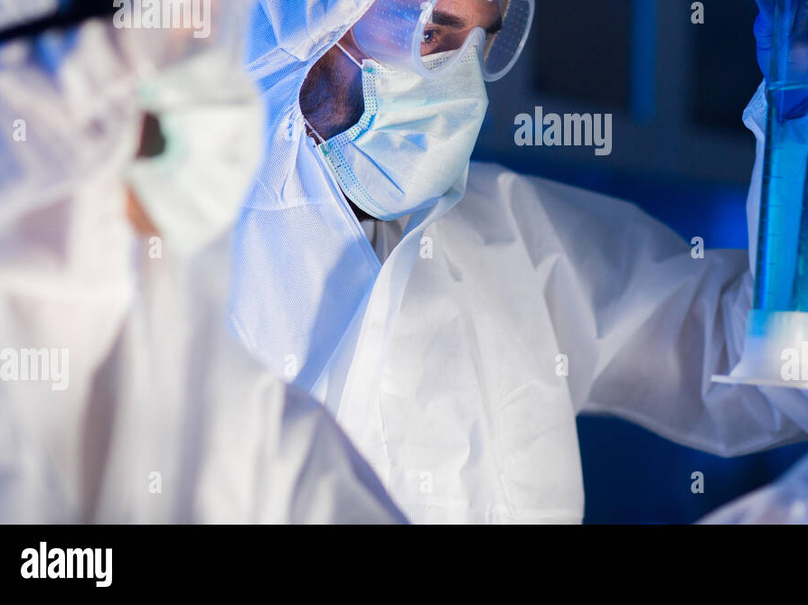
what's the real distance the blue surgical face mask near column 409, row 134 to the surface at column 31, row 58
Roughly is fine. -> 320 millimeters
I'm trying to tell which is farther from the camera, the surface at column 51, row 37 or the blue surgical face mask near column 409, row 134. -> The blue surgical face mask near column 409, row 134
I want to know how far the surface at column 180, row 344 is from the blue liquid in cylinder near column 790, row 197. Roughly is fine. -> 370 millimeters
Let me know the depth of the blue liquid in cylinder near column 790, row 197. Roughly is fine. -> 1014 millimeters
